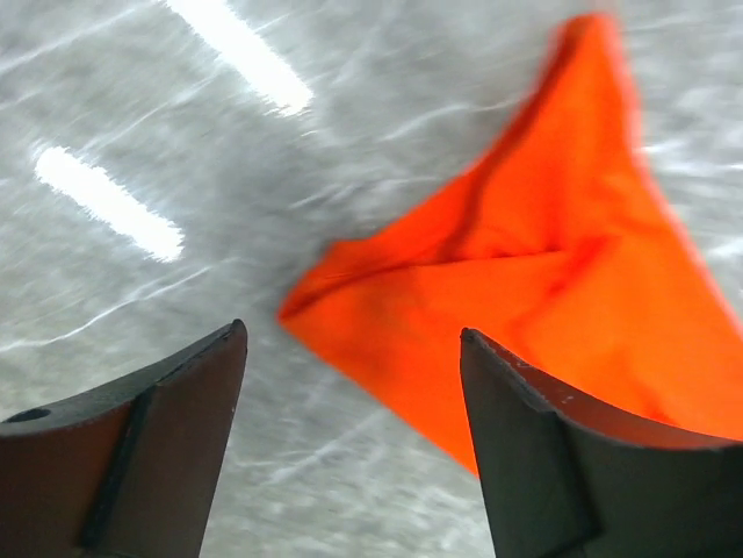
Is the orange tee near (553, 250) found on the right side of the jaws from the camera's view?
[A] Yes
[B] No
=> A
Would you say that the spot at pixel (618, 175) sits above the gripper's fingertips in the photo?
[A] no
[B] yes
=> B
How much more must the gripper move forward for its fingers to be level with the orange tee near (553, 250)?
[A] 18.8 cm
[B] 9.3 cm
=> B
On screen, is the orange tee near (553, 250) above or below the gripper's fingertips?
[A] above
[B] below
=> A
